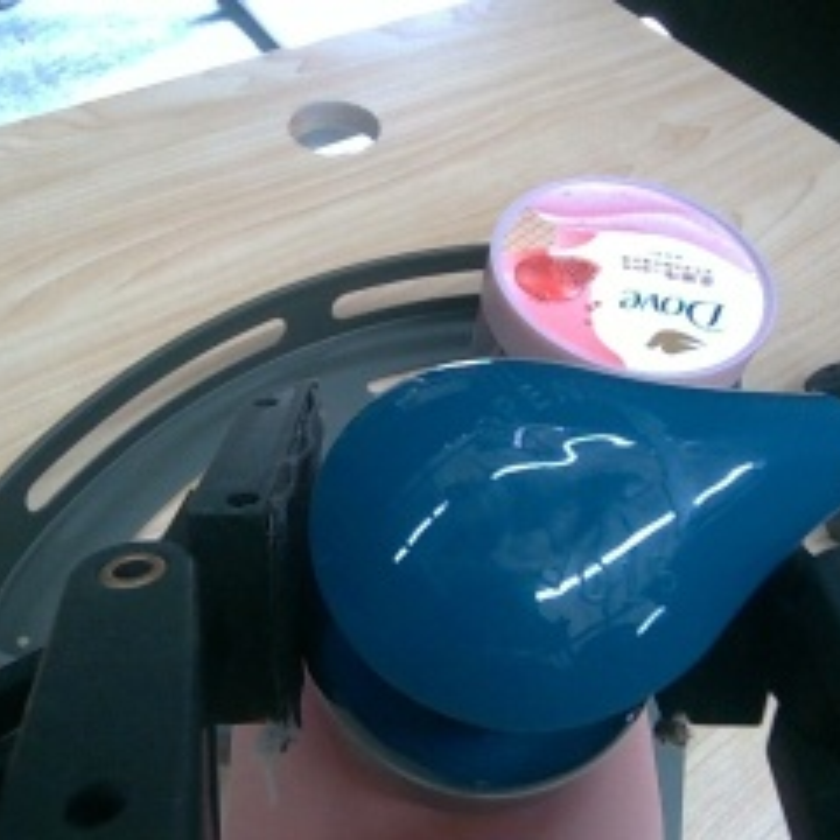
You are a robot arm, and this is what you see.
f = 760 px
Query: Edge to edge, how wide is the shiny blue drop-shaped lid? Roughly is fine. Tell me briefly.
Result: Approximately 45 millimetres.
